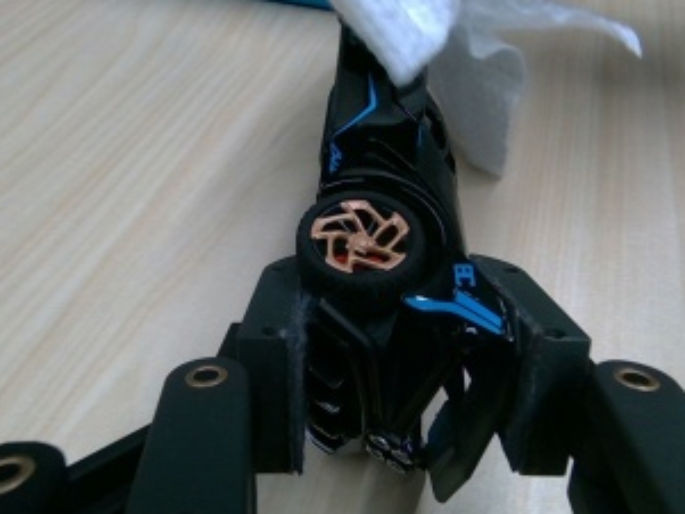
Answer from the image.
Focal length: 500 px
depth of the spot at pixel (183, 276) (inches) = 6.3
the spot at pixel (315, 490) to the spot at pixel (381, 228) depth separation (inches) = 1.4
true distance the spot at pixel (406, 30) to the spot at pixel (183, 276) (inches) = 4.0
